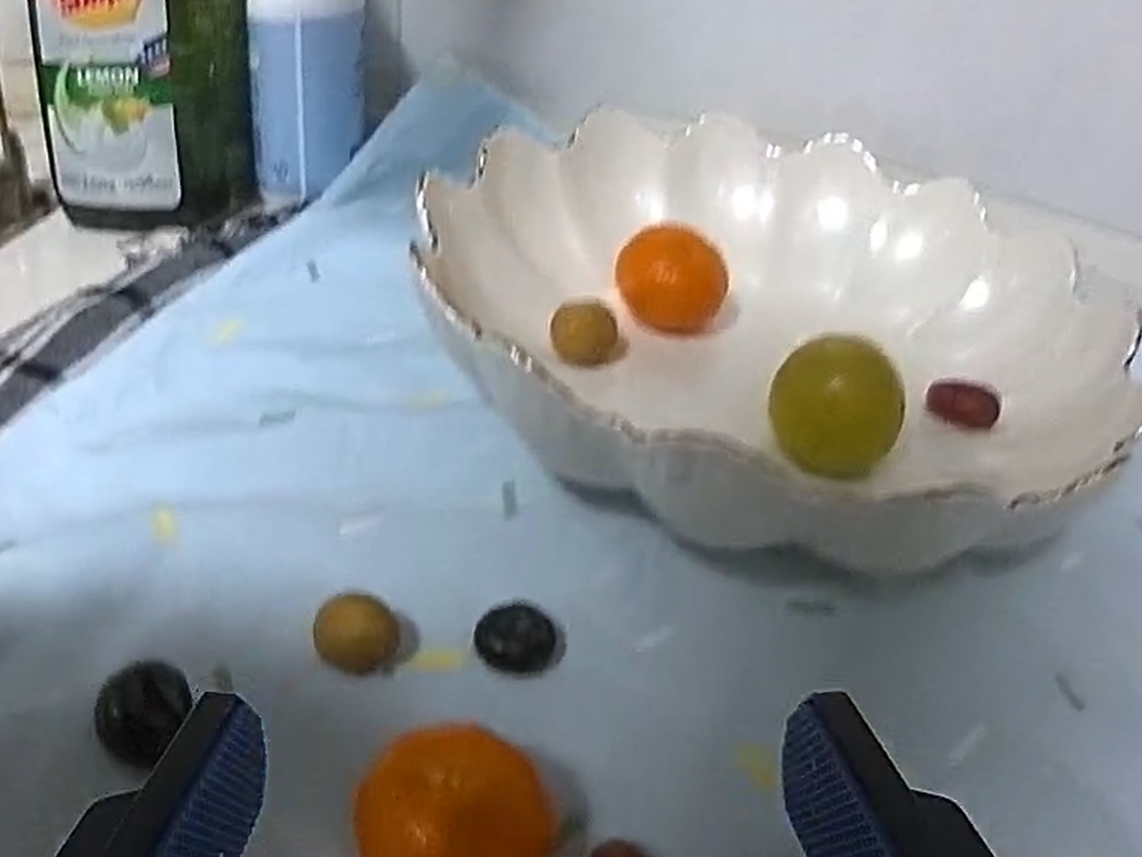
<question>If this photo were mirrored by mistake, on which side of the round orange seen at x=673, y=276 would the dark red date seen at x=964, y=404 appear, left or right?</question>
<answer>Left</answer>
<question>Is the round orange seen at x=673, y=276 the wrong answer to 'which is more to the left in this image, the round orange seen at x=673, y=276 or the dark red date?'</question>
<answer>No</answer>
<question>Which way should the wrist camera pan, right or left, to bring the scalloped bowl seen at x=830, y=248 to the middle of the image?</question>
<answer>Right</answer>
